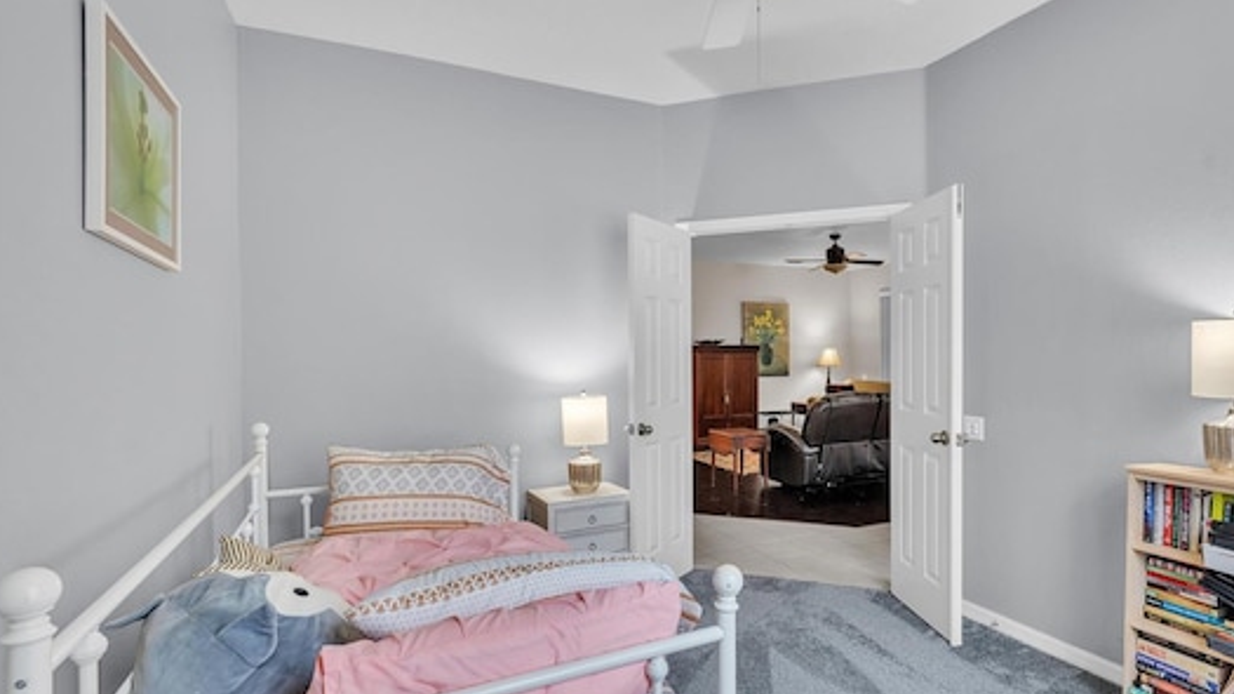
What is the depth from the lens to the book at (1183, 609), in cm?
220.5
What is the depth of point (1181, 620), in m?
2.217
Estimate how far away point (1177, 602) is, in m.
2.202
